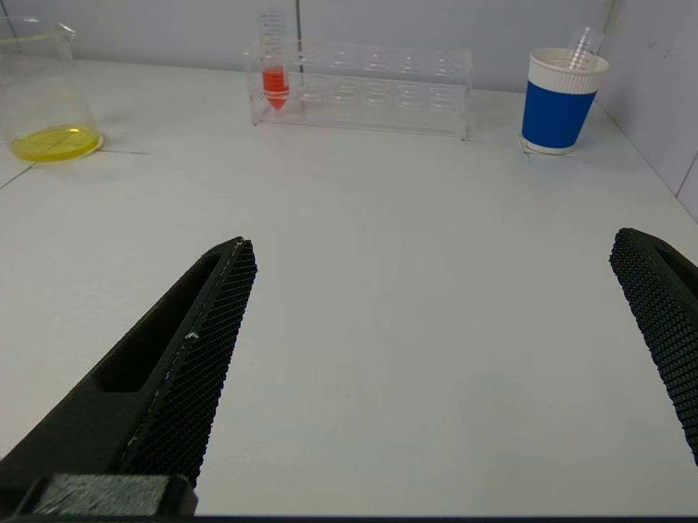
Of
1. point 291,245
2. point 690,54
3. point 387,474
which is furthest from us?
point 690,54

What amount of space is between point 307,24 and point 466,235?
1.406 ft

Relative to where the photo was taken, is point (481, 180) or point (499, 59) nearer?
point (481, 180)

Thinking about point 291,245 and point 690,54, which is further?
point 690,54

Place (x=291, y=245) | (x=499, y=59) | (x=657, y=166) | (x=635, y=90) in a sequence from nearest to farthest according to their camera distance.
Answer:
1. (x=291, y=245)
2. (x=657, y=166)
3. (x=635, y=90)
4. (x=499, y=59)

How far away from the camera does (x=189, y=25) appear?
0.67 metres

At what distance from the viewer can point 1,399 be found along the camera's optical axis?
257 millimetres

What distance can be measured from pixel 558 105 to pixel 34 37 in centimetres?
45.7

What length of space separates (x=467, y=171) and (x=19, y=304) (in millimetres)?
367

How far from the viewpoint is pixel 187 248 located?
35.7 centimetres

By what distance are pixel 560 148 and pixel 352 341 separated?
1.116 feet

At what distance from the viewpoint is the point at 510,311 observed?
0.989ft

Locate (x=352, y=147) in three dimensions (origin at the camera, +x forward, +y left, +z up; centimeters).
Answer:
(49.1, -0.4, 11.7)

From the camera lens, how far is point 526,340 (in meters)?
0.28

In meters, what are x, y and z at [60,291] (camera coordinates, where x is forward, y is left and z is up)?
(0.321, 0.183, -0.019)

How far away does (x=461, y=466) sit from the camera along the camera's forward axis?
220 mm

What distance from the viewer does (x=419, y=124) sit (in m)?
0.53

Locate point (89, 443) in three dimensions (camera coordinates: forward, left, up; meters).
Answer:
(0.074, 0.038, -0.027)

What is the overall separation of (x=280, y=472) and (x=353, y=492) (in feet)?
0.12

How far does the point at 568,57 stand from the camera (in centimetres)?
47.6

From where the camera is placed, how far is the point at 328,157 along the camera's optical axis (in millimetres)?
473

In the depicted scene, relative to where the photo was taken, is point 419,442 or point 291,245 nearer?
point 419,442

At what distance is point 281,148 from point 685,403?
44.6cm
